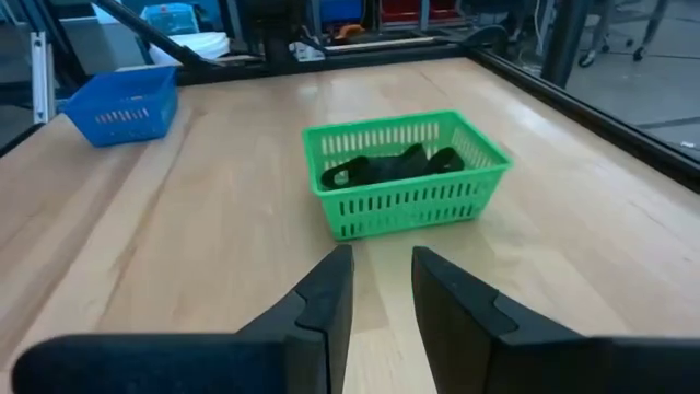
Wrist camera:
From the wrist camera, does the blue basket at column 120, row 109 show up left or right of the gripper? Reply in plain English. -> To center on the blue basket at column 120, row 109, the arm must translate left.
Does the green basket at column 395, row 206 lie left or right of the jaws? Reply in plain English. -> From the hand's current position, the green basket at column 395, row 206 is to the right.
How far is the blue basket at column 120, row 109 beyond where the jaws currently end, along the gripper axis? Reply in plain English. -> Along the gripper's pointing direction, the blue basket at column 120, row 109 lies ahead of the fingertips by 337 millimetres.
Vertically, in the gripper's view, how far is the blue basket at column 120, row 109 from the jaws' center line? Reply in plain English. -> Looking through the wrist camera, the vertical separation between the gripper's forward line and the blue basket at column 120, row 109 is 8 millimetres up.
Distance the end effector must still advance to draw level with the green basket at column 395, row 206? Reply in plain English. -> Along the tool axis, the green basket at column 395, row 206 sits beyond the tool tip by 156 millimetres.
